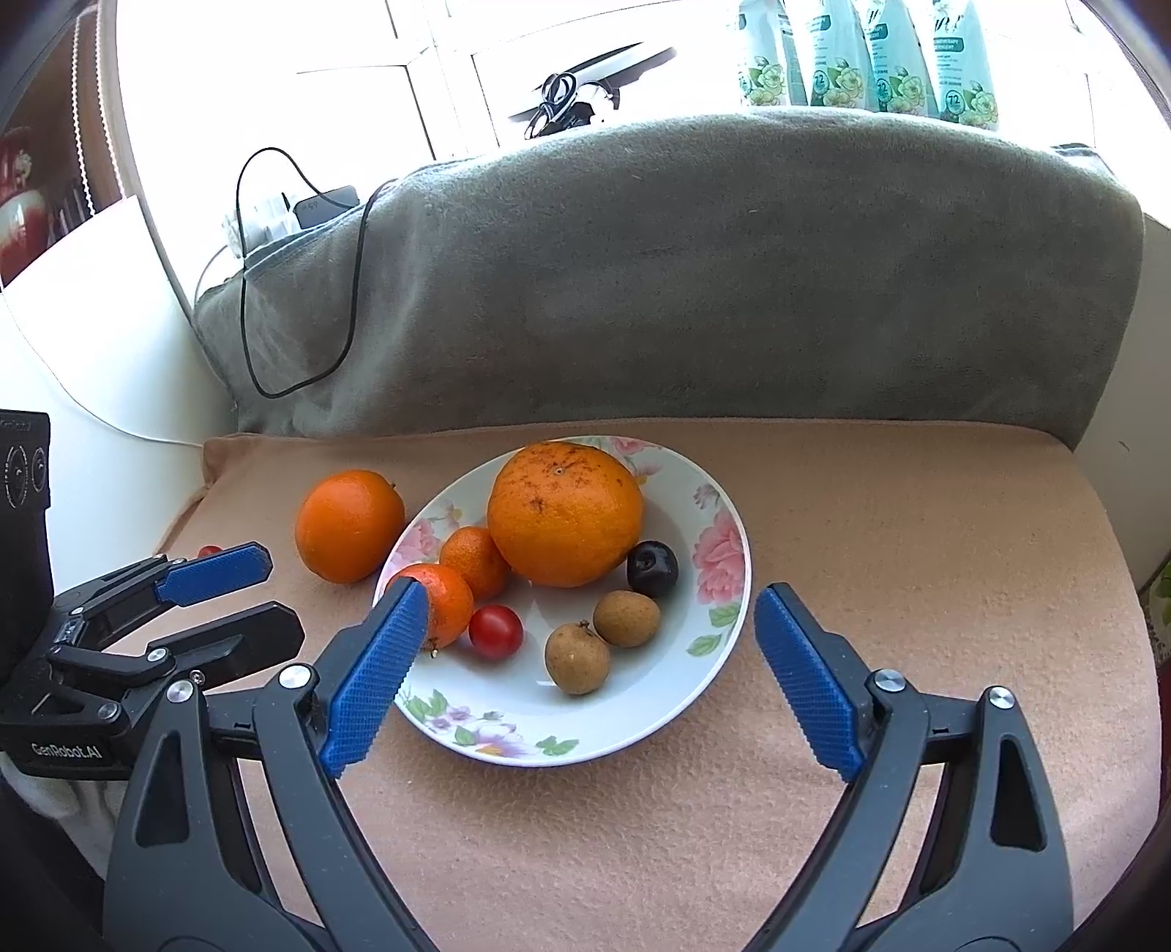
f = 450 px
Input: Would you mind estimating how wide the large orange near <563, 504> is?
A) 6.8 cm
B) 3.1 cm
Output: A
Input: Estimate the true distance between the floral white plate near <502, 712> and the large orange near <563, 504>.
A) 18.1 cm
B) 9.0 cm
C) 72.8 cm
D) 36.3 cm
Output: B
